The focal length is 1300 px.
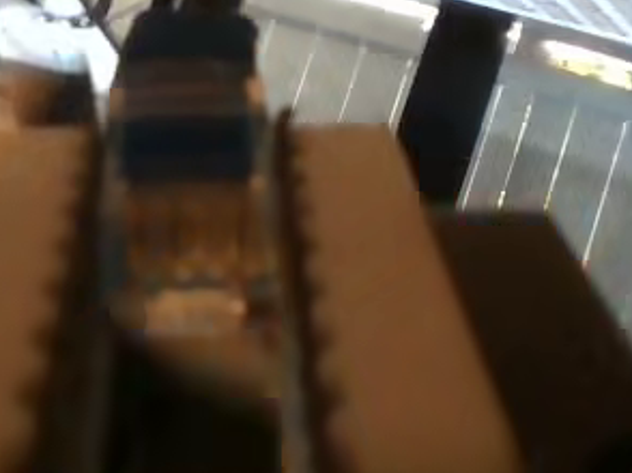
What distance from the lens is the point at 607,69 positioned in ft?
8.404

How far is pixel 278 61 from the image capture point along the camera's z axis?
2.600 m

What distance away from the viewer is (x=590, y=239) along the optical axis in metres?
2.530

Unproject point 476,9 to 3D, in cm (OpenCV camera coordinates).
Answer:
(30.1, -42.8, 248.3)

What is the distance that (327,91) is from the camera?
2581 millimetres

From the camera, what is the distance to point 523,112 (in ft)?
8.391

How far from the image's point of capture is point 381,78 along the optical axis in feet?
8.427

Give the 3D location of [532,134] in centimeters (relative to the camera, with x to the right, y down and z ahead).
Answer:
(41.3, -19.7, 255.2)

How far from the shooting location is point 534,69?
2547mm

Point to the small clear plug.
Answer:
[188, 224]

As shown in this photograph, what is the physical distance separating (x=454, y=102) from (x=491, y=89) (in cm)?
7.3

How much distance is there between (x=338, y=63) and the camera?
2584 mm
